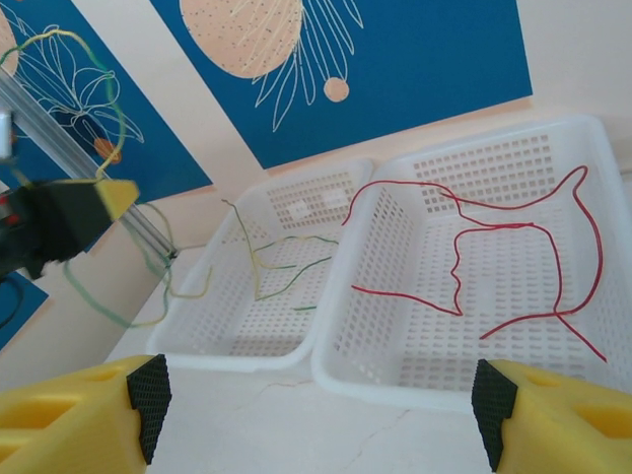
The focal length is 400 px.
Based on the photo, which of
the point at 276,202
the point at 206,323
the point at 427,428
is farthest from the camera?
the point at 276,202

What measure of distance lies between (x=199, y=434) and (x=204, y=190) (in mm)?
443

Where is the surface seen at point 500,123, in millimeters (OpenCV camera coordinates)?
(236, -145, 506)

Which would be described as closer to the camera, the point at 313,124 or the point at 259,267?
the point at 313,124

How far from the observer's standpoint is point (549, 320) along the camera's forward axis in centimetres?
39.4

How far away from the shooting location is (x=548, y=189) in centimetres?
49.1

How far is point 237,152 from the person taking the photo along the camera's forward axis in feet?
2.231

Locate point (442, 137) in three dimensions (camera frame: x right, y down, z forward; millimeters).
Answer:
(174, -136, 545)

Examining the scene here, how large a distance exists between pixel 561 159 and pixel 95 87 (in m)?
0.714

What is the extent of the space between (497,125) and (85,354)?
837 millimetres

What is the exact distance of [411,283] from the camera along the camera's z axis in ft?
1.677

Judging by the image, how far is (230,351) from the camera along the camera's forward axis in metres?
0.585

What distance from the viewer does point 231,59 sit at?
556mm

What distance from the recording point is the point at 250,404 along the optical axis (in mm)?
507

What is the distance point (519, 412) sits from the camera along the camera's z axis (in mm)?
75

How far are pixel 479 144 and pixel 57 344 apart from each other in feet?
2.641

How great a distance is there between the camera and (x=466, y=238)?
52.2 centimetres

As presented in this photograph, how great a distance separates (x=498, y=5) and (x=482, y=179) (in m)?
0.200

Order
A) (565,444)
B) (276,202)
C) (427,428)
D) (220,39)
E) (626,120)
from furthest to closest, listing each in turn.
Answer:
(276,202) > (220,39) > (626,120) > (427,428) > (565,444)

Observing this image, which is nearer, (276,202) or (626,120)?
(626,120)

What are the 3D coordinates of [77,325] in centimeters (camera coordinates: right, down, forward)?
(-47.3, 17.5, 78.5)

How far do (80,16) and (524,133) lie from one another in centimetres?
63.8

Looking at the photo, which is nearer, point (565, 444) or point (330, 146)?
point (565, 444)
